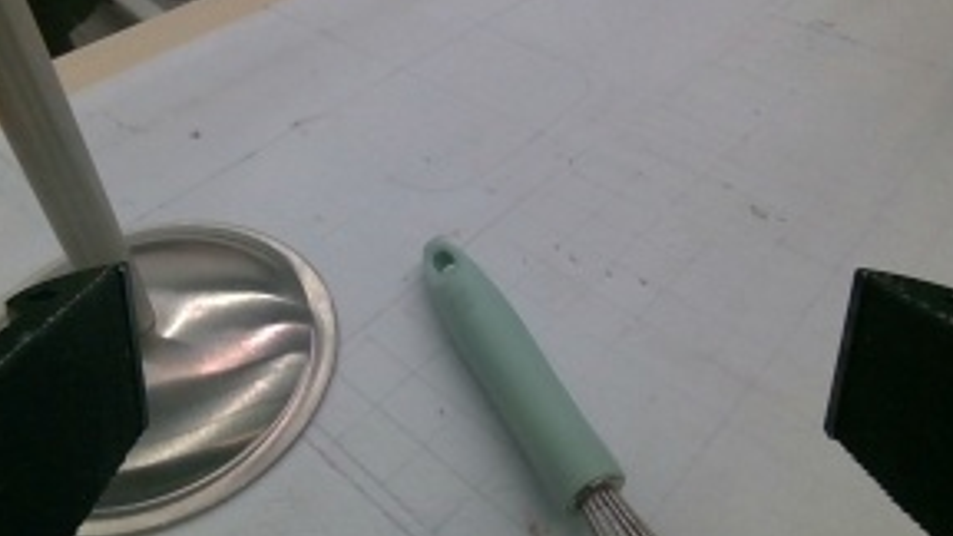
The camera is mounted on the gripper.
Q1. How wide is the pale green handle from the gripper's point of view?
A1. 0.022 metres

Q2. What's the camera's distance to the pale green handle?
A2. 0.214 metres

